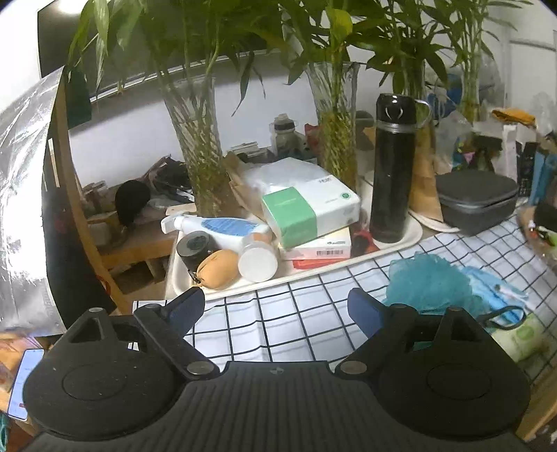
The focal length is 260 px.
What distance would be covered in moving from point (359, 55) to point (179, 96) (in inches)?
30.90

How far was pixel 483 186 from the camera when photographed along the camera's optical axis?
0.379 meters

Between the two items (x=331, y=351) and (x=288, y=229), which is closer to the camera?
(x=331, y=351)

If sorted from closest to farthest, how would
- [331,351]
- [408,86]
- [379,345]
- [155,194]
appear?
1. [379,345]
2. [331,351]
3. [408,86]
4. [155,194]

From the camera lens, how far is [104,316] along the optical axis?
7.9cm

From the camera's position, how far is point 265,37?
354mm

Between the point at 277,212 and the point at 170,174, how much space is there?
46.6cm

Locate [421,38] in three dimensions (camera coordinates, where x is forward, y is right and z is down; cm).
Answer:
(36.0, 30.3, -40.5)

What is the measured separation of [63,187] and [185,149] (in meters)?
0.293

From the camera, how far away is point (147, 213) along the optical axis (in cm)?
64.9

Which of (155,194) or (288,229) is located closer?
(288,229)

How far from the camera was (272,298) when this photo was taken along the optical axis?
345 mm

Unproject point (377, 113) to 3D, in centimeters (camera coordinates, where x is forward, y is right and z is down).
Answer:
(32.3, 14.5, -17.0)

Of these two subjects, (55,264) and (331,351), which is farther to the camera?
(55,264)

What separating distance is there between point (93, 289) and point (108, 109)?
729 millimetres

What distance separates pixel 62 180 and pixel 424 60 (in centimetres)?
82.4

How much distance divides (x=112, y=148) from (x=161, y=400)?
107.5 centimetres

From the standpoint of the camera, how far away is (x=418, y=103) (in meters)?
0.298

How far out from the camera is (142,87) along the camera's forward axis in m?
0.750

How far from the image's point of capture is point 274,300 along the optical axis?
34.2 centimetres

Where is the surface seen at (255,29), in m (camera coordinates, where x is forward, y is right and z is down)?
(0.341, -0.036, -0.345)

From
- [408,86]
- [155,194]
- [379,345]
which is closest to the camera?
[379,345]

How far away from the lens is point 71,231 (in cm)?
42.5
